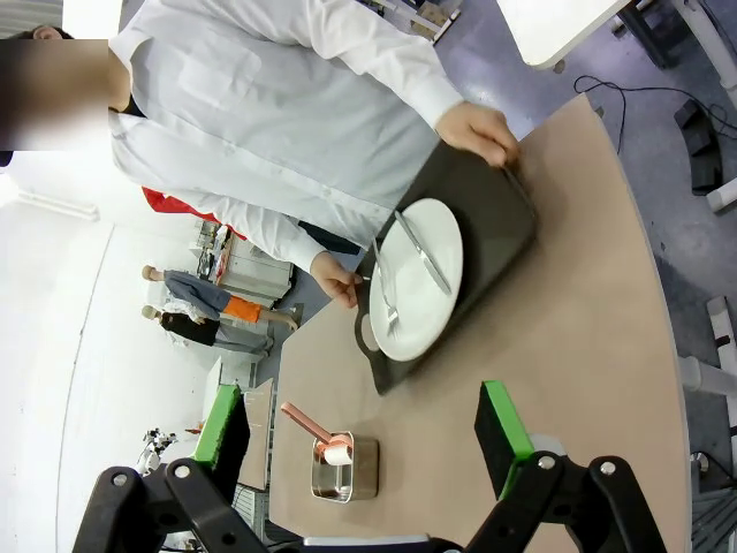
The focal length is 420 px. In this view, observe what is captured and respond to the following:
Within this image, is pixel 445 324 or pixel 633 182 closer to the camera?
pixel 445 324

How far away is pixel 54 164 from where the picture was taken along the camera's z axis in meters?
3.98

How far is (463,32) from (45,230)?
5354mm

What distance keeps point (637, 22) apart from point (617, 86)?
1.032 ft

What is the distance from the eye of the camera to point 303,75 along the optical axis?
61.3cm

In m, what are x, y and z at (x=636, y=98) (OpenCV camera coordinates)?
(0.964, -0.670, 1.185)

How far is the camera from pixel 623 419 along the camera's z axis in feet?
1.06

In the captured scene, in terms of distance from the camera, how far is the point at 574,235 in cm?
43.6

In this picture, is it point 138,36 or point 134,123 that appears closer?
point 138,36

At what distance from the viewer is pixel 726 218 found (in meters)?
0.85

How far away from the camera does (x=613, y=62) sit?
1297 mm

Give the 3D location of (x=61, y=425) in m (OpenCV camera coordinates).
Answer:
(-3.527, 1.623, 3.654)

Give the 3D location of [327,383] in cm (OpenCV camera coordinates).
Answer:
(-9.9, 23.3, 96.2)

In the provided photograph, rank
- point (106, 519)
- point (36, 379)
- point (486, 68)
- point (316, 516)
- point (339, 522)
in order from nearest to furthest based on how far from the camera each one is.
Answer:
1. point (106, 519)
2. point (339, 522)
3. point (316, 516)
4. point (486, 68)
5. point (36, 379)

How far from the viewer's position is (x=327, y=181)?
0.74m

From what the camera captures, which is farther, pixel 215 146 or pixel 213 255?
pixel 213 255

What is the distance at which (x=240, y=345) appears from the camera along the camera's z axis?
5551mm

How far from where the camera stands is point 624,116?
1233 mm

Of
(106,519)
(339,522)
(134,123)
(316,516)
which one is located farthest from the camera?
(316,516)

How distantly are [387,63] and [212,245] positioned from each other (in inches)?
201.00

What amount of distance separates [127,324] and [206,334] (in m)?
1.07

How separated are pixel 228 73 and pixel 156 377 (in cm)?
497.5

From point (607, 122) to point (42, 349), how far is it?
557.6 cm
